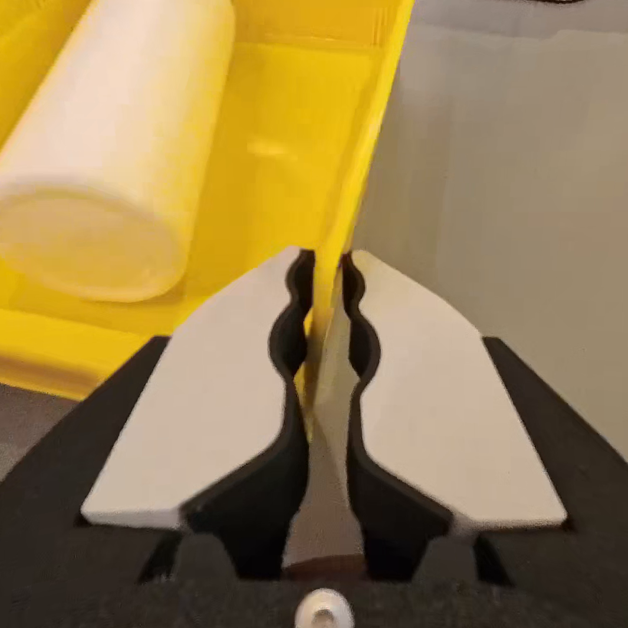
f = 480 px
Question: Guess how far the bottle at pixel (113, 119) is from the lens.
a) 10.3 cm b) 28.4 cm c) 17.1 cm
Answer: c

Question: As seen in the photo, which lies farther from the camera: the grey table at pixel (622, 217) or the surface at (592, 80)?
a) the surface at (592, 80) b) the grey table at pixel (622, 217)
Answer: a

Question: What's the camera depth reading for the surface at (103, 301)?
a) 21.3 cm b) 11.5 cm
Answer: a

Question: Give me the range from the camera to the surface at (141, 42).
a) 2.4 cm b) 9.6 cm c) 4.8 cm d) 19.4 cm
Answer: d

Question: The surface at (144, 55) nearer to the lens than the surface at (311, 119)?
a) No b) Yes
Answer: b

